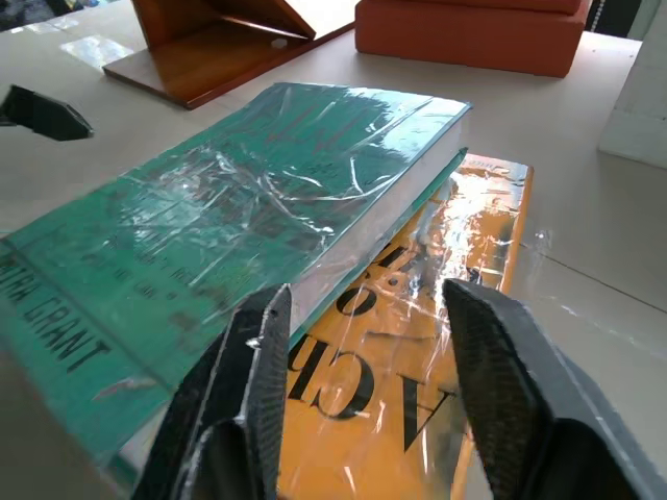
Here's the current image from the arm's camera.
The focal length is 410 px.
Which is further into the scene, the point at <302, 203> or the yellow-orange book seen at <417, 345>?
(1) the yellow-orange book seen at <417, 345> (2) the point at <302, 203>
2
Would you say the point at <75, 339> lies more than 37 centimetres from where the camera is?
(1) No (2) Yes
1
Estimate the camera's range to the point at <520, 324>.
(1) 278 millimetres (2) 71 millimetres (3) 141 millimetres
2
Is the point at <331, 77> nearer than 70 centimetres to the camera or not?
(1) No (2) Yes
2
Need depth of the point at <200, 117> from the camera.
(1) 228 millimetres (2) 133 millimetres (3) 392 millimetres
3
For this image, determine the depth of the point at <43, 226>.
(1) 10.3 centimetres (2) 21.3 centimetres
2
